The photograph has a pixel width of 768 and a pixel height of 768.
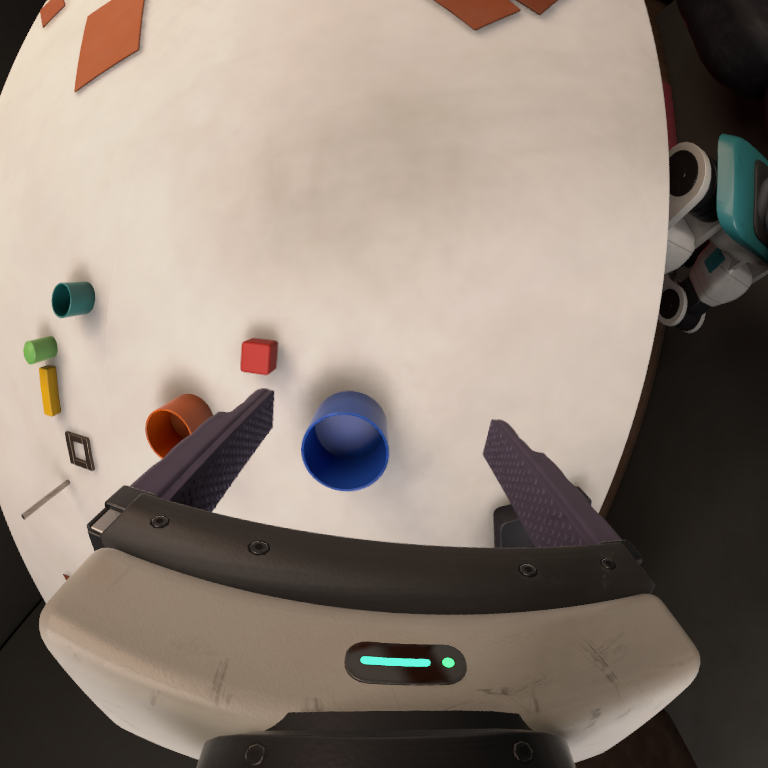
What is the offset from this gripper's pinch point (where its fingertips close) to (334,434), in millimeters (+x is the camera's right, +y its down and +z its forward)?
(-59, 38, 219)

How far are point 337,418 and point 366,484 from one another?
9.3 cm

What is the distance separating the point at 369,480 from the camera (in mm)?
369

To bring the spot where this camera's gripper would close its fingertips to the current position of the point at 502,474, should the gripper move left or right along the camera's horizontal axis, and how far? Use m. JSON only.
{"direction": "right", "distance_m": 0.063}

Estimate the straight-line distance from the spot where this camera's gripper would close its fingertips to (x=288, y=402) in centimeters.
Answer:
24.0

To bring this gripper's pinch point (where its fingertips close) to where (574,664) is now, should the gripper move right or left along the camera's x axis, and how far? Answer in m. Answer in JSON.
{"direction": "right", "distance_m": 0.034}

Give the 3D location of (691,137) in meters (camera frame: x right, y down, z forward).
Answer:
(1.286, -1.031, 0.825)

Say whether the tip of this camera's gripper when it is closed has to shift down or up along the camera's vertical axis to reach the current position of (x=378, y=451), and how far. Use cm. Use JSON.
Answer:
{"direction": "down", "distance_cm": 5.6}

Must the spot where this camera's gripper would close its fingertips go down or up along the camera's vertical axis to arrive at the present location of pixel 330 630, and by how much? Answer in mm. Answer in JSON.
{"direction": "down", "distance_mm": 16}

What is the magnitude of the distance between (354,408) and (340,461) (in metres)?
0.099

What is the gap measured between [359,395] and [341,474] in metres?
0.093

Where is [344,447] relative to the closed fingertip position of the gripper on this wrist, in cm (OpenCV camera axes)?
(-4.7, 5.4, 22.3)

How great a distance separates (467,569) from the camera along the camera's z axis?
0.068 metres

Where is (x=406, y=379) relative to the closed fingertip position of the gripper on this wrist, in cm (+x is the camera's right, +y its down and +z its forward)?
(2.7, -2.9, 20.6)

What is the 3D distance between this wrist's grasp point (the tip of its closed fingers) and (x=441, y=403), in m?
0.225

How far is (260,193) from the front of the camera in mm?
354

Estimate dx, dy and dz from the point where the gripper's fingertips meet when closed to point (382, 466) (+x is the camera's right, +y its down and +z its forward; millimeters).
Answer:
(0, 63, 159)

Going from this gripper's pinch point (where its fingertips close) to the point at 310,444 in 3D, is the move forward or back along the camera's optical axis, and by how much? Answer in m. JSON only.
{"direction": "forward", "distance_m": 0.182}

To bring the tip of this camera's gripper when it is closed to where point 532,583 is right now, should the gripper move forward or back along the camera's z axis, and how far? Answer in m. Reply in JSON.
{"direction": "back", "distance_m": 0.143}

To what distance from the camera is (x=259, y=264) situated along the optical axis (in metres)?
0.376
